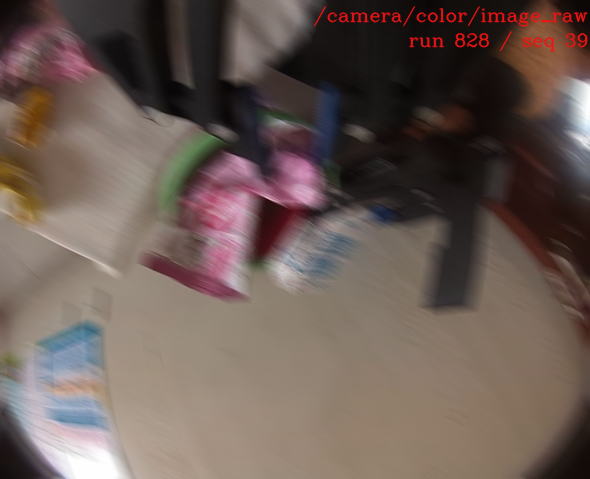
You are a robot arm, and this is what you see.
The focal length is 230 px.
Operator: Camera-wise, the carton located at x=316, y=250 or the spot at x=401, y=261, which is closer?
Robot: The carton located at x=316, y=250
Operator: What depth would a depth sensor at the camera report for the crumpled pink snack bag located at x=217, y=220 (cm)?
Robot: 14 cm
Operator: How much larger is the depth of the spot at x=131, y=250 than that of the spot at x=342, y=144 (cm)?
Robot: 45 cm
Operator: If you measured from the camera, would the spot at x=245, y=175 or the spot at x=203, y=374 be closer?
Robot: The spot at x=245, y=175
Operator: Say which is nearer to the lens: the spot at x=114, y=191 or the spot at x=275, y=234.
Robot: The spot at x=114, y=191
